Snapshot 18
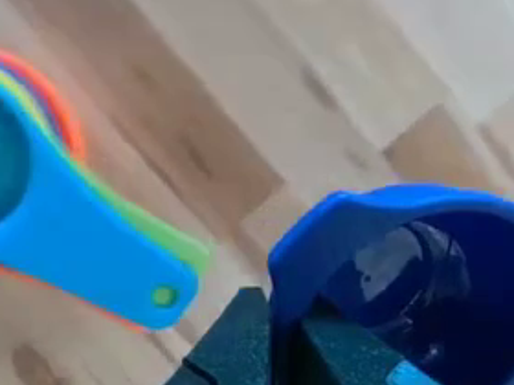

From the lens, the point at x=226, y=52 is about 0.280 m away.
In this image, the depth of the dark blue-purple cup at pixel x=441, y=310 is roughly 0.127 m.
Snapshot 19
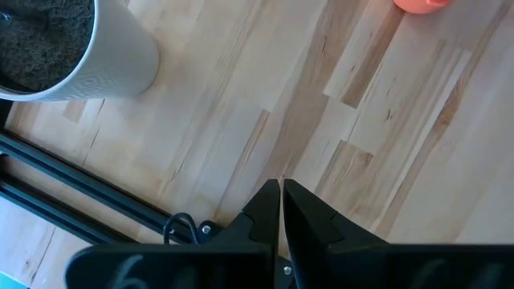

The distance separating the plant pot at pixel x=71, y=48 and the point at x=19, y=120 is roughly 0.218 m.
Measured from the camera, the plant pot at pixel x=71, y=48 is 0.213 m away.
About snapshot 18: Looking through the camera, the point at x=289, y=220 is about 0.292 m away.
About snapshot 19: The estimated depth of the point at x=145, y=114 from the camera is 0.332 m.
